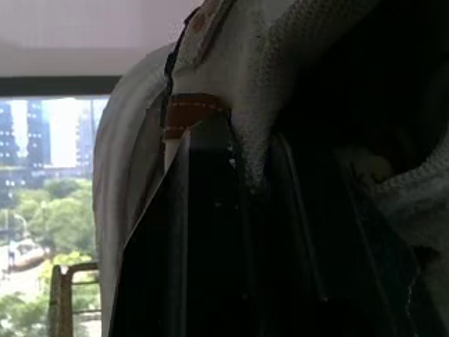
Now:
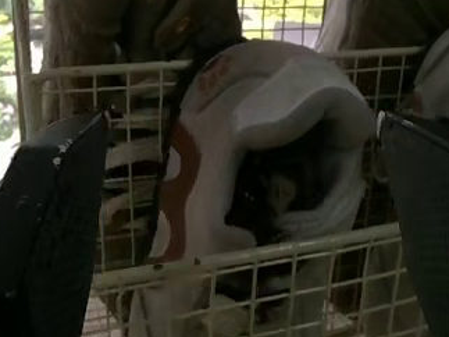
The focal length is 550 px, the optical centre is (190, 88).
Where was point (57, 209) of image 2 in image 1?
on the gripper
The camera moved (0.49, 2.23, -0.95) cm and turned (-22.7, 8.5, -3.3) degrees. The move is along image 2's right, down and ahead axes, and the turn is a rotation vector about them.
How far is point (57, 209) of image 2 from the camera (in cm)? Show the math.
Match in image 1: it moves with the camera, so can't triangulate
Depth ≈ 7.1 cm
